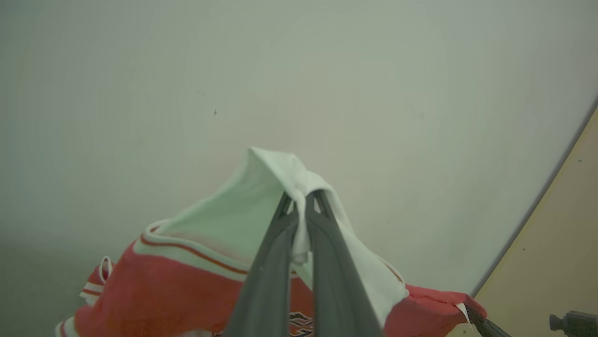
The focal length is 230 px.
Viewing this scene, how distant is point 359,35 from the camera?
47.8 cm

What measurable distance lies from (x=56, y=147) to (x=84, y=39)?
0.170 metres

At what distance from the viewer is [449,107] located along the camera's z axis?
63.7 cm

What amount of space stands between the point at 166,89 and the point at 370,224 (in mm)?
600

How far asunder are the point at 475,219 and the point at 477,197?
105mm

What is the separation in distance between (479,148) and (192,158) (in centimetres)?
87.4

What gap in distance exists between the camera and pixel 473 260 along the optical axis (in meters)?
0.975

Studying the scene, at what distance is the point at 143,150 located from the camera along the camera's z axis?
0.387 m

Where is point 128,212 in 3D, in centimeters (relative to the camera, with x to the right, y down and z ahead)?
(-31.1, 6.0, 40.1)

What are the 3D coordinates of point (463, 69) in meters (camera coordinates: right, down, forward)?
(0.453, -0.305, 0.605)

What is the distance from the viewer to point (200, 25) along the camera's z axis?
0.369 meters

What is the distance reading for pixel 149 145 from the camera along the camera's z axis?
38.9cm

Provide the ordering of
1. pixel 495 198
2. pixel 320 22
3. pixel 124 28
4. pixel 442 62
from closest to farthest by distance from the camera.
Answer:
1. pixel 124 28
2. pixel 320 22
3. pixel 442 62
4. pixel 495 198

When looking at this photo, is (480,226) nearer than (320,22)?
No

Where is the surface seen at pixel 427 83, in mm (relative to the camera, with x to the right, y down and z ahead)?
(335, -251, 580)

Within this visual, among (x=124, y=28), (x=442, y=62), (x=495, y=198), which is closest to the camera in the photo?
(x=124, y=28)

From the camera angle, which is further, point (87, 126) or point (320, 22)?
point (320, 22)

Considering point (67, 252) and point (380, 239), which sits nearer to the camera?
point (67, 252)

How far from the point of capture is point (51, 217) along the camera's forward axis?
35.2 centimetres

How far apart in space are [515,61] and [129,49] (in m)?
1.012

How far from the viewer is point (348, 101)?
20.45 inches

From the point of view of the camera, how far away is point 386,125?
58.2 centimetres

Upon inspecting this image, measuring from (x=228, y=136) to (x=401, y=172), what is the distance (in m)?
0.488
